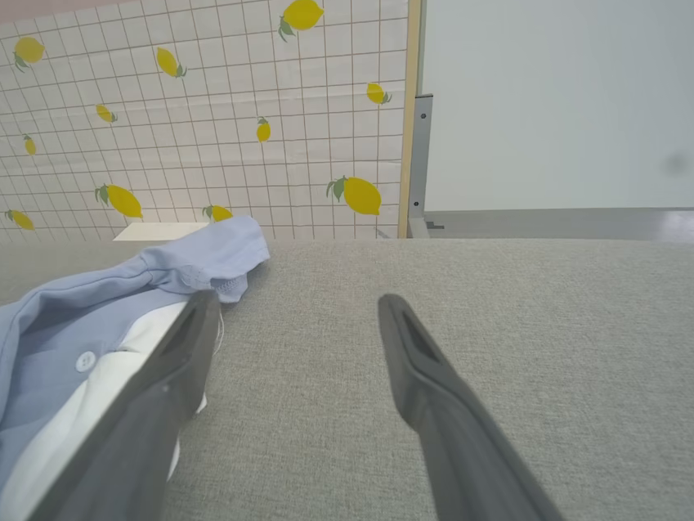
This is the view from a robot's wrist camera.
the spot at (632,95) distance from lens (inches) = 37.7
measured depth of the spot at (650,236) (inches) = 44.8
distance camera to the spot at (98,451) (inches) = 2.3
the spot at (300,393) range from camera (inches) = 9.5
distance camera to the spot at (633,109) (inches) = 38.4
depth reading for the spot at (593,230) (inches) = 44.1
